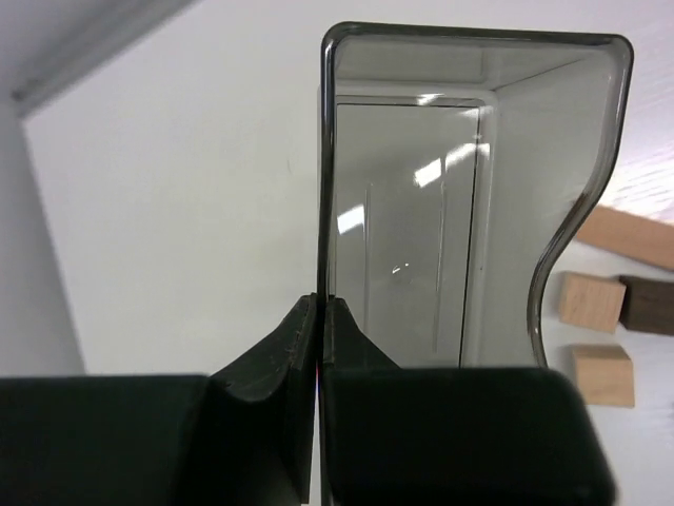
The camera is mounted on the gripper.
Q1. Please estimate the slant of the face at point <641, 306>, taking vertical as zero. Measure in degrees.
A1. 83

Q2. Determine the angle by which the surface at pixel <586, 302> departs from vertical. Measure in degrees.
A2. 89

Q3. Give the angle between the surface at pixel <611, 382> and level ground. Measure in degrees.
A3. 4

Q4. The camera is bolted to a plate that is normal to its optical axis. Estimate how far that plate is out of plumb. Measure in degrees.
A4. 65

